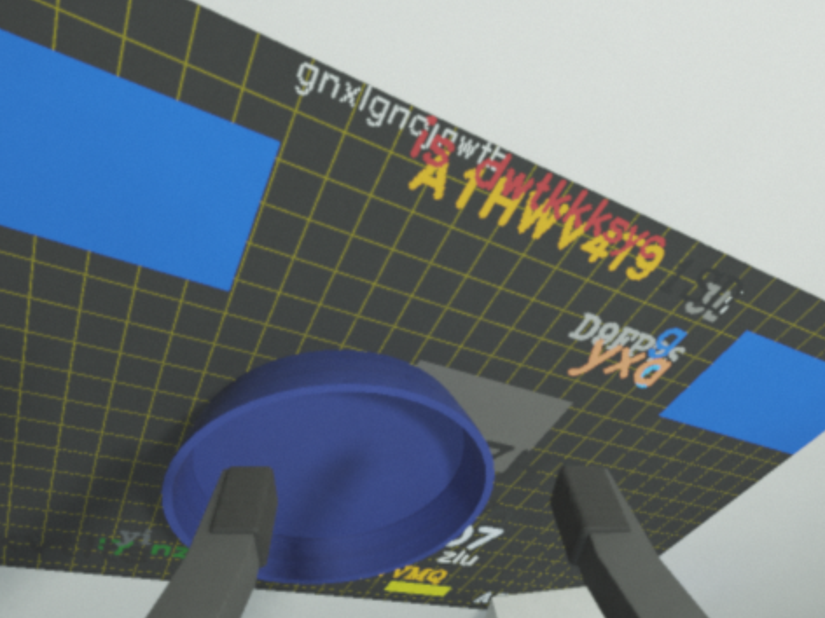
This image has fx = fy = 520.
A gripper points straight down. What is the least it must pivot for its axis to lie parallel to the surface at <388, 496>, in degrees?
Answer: 90
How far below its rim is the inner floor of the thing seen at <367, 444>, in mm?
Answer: 19
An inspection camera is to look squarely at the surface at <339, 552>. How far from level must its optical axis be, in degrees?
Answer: 15
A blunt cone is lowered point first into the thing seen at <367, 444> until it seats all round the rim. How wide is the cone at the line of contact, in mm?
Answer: 124
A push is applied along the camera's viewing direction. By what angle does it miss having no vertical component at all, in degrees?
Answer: 53
